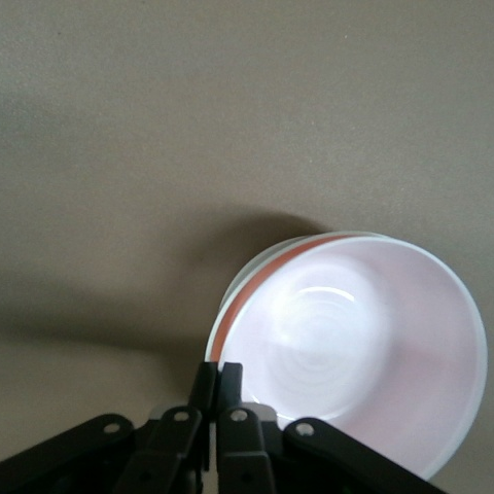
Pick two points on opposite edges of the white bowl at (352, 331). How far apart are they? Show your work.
Actual size ≈ 11.9 cm
Edge pixels: (228, 292), (484, 385)
Apparent size = √((484 − 228)² + (385 − 292)²) = 272 px
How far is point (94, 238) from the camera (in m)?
0.184
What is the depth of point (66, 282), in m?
0.186
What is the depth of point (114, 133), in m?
0.175
